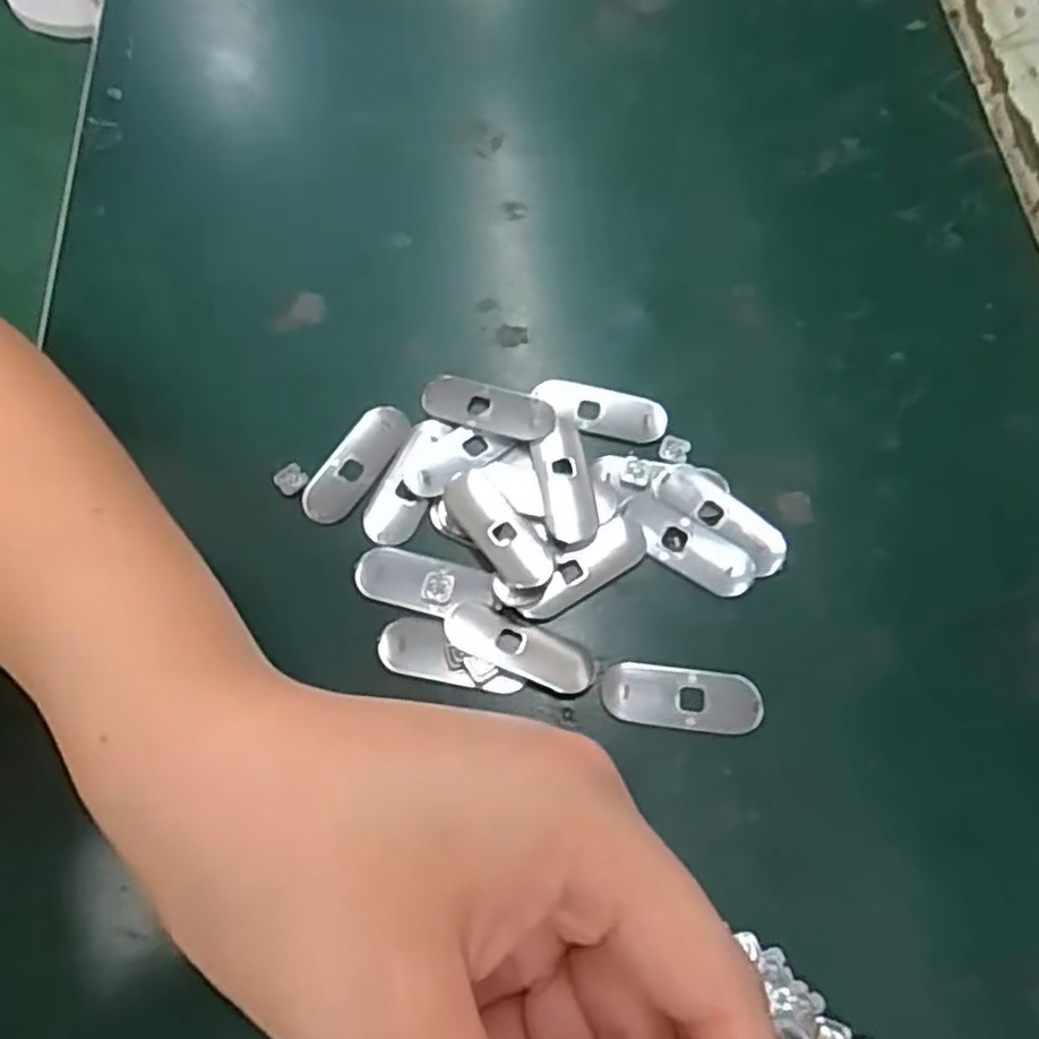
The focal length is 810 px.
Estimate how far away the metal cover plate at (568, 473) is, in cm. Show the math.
Endpoints: (557, 414), (584, 545)
Physical size ~ 4.7 cm
Size in pixels = sqrt((584 - 557)**2 + (545 - 414)**2) = 134 px
Distance = focal length * physical size / size in pixels = 810 * 4.7 / 134 = 28.4 cm
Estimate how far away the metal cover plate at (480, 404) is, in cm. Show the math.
Endpoints: (422, 392), (555, 425)
Physical size ~ 5.0 cm
Size in pixels = sqrt((555 - 422)**2 + (425 - 392)**2) = 137 px
Distance = focal length * physical size / size in pixels = 810 * 5.0 / 137 = 29.6 cm
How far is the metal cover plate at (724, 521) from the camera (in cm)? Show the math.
Endpoints: (668, 470), (784, 566)
Physical size ~ 5.2 cm
Size in pixels = sqrt((784 - 668)**2 + (566 - 470)**2) = 151 px
Distance = focal length * physical size / size in pixels = 810 * 5.2 / 151 = 27.9 cm
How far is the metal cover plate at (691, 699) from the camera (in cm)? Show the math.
Endpoints: (599, 689), (764, 709)
Physical size ~ 5.3 cm
Size in pixels = sqrt((764 - 599)**2 + (709 - 689)**2) = 166 px
Distance = focal length * physical size / size in pixels = 810 * 5.3 / 166 = 25.9 cm
